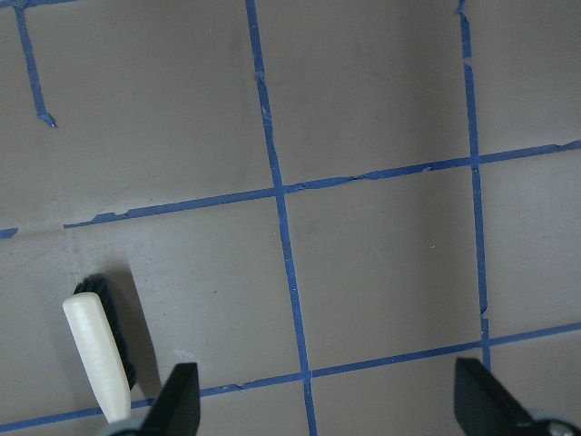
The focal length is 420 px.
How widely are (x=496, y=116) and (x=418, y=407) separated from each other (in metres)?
0.376

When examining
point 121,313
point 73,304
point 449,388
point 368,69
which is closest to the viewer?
point 73,304

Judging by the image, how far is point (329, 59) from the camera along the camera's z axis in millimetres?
465

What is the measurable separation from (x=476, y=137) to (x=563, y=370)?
0.334 metres

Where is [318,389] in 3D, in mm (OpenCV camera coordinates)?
(33, 217, 535)

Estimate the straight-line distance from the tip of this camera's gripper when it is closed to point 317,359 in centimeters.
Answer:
38.6

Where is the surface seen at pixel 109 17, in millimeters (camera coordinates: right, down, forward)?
(-193, -211, 444)

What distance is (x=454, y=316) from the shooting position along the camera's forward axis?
52.9 centimetres

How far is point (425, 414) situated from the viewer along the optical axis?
0.551 m

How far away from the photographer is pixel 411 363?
537 millimetres

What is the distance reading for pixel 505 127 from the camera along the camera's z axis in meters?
0.491

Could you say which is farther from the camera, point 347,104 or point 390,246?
point 390,246

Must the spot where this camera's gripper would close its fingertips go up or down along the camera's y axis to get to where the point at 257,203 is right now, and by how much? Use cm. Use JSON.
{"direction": "up", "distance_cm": 7.5}

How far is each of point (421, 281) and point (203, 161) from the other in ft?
0.976

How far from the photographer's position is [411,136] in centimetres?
48.6

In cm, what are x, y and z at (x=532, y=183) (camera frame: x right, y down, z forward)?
(28.8, -4.1, 50.6)

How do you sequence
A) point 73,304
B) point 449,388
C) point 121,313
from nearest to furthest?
point 73,304
point 121,313
point 449,388

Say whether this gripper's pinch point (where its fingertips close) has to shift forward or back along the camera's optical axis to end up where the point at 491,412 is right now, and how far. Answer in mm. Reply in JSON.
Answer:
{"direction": "back", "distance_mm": 42}

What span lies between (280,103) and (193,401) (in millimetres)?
382

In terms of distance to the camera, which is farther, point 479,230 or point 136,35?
point 479,230

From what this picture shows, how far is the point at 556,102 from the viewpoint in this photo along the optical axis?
1.606 ft

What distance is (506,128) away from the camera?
1.612 ft

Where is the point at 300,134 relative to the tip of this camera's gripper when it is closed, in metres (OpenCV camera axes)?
(-0.002, -0.152, 0.317)

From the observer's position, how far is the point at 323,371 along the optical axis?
1.742 feet

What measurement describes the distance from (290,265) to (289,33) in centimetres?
26.1

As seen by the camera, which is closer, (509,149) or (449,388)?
(509,149)

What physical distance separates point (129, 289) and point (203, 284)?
87mm
